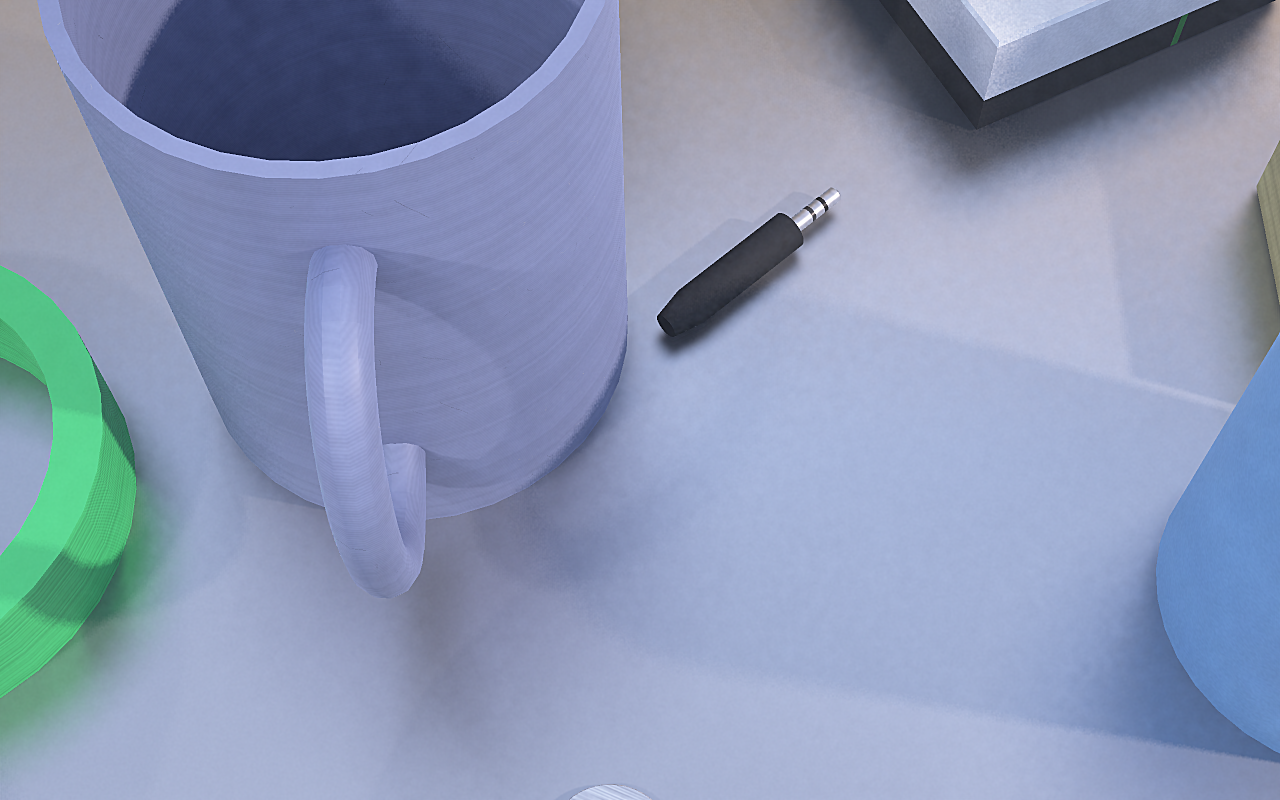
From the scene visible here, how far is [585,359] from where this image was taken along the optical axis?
1.070 ft

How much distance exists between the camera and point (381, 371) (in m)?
0.291

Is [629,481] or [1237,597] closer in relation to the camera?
[1237,597]

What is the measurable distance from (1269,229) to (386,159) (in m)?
0.209

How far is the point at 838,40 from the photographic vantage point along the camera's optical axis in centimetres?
40.0

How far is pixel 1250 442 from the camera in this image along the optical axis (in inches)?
11.08

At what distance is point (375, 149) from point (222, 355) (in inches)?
3.40

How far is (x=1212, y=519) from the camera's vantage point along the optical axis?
0.300m

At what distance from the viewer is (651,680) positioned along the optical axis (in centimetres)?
32.6

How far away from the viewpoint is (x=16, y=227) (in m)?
0.377

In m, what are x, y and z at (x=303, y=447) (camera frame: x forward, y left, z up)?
(0.321, 0.062, -0.009)

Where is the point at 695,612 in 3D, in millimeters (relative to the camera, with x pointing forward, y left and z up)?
(333, -11, -40)

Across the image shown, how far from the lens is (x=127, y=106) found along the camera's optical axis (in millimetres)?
299

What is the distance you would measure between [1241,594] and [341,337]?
156mm

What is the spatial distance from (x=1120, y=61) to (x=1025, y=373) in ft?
0.273

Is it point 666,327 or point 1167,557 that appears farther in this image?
point 666,327

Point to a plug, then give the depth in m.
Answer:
(741, 267), 0.360 m

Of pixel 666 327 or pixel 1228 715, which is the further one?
pixel 666 327
